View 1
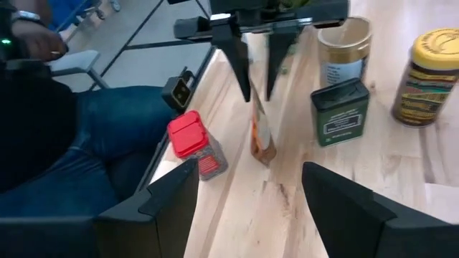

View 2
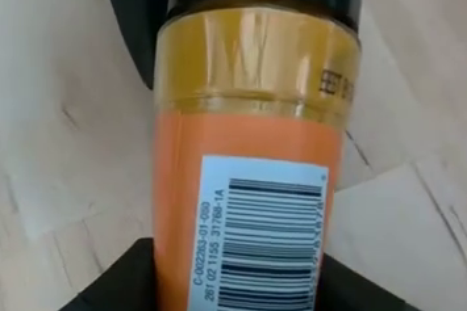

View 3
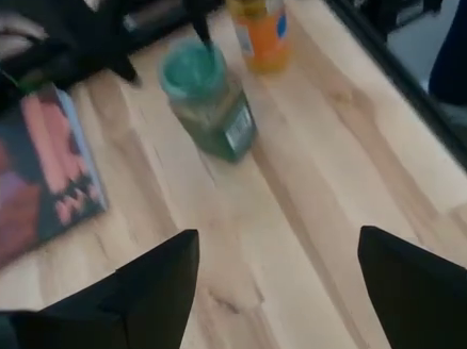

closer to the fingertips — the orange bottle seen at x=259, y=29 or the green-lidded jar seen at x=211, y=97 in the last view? The green-lidded jar
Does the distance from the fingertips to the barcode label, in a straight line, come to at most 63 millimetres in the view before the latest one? Yep
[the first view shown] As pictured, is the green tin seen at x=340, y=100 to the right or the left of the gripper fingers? Right
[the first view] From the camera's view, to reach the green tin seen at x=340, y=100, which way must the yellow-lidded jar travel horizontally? Left
